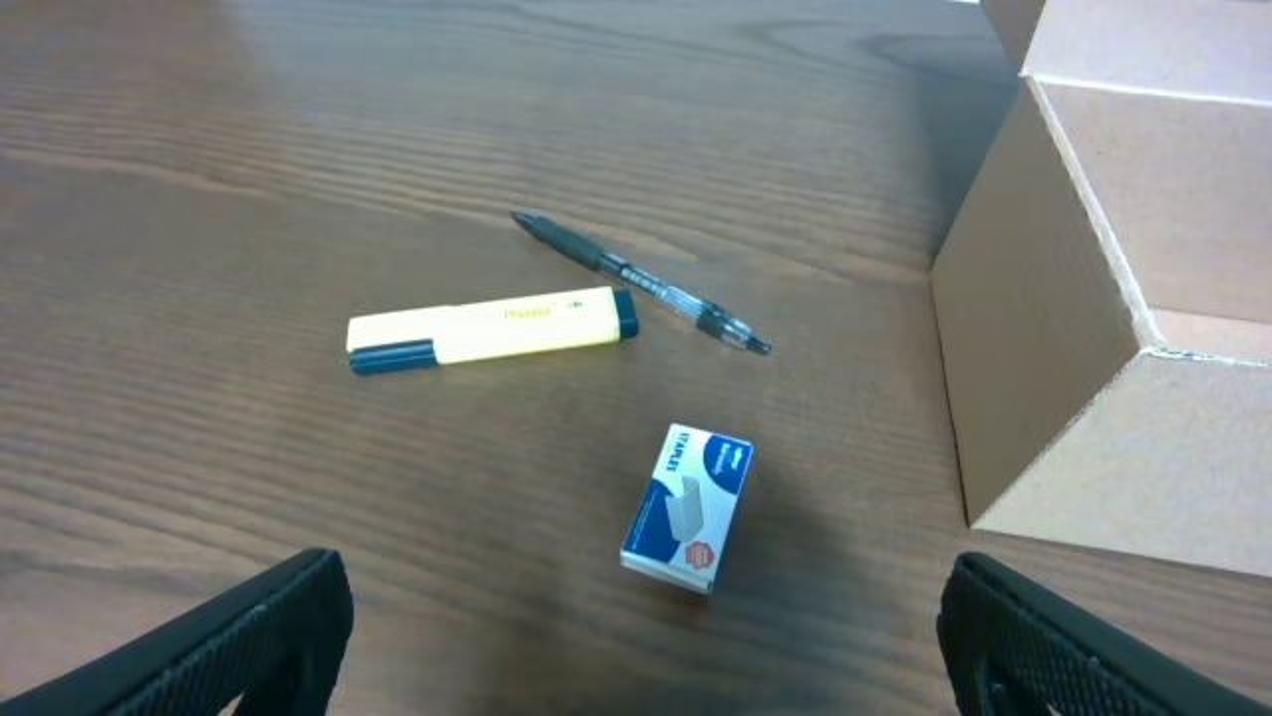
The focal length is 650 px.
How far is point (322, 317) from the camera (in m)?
0.28
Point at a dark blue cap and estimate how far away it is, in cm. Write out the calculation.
Location: (394, 358)
Edge pixels: (350, 363), (435, 352)
Span in the image = √((435 - 350)² + (363 - 352)²) = 86 px
Physical span ≈ 3.3 cm
Distance = focal length × physical span / span in the image = 650 × 3.3 / 86 = 24.9 cm
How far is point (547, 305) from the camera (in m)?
0.27
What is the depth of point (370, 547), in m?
0.22
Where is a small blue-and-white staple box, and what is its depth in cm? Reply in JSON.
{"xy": [690, 506], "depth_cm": 21.3}
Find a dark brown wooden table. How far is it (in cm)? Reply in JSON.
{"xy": [241, 140], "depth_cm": 36.3}
